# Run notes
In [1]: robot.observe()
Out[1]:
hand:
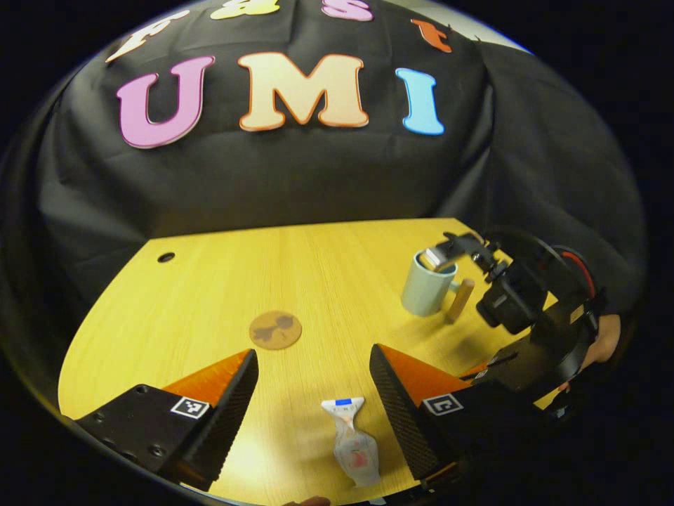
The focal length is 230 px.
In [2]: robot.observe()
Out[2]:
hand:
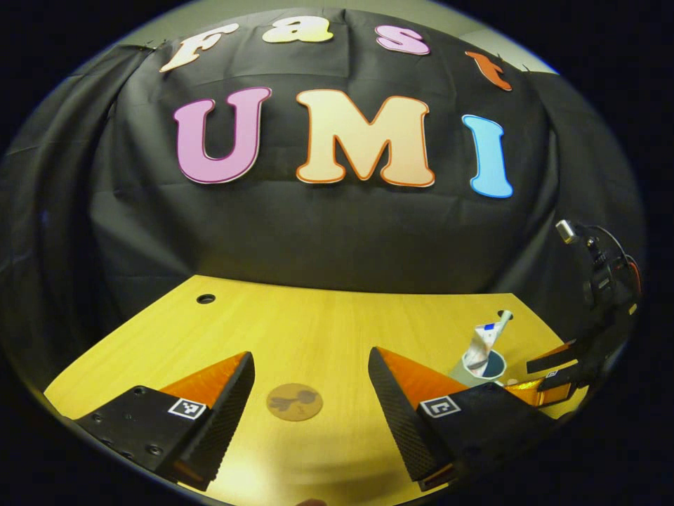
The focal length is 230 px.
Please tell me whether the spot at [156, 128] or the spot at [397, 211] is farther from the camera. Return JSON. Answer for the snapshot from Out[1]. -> {"estimate": "spot at [397, 211]"}
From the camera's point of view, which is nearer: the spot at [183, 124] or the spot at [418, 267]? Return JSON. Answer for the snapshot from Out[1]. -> {"estimate": "spot at [418, 267]"}
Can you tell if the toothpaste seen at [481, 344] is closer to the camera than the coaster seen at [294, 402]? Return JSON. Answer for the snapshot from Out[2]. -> {"estimate": true}
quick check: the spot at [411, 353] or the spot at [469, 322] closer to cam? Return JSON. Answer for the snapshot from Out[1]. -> {"estimate": "spot at [411, 353]"}
